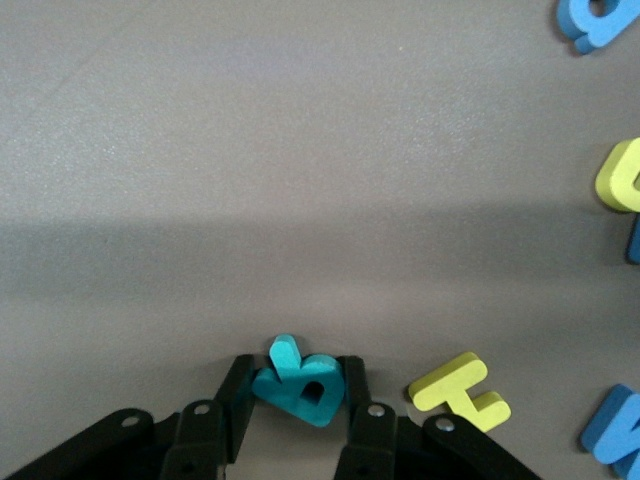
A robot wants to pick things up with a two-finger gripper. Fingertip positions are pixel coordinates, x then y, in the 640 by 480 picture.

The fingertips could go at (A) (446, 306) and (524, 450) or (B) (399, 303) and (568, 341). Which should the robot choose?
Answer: A

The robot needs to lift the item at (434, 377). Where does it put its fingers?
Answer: [[441, 347], [472, 438]]

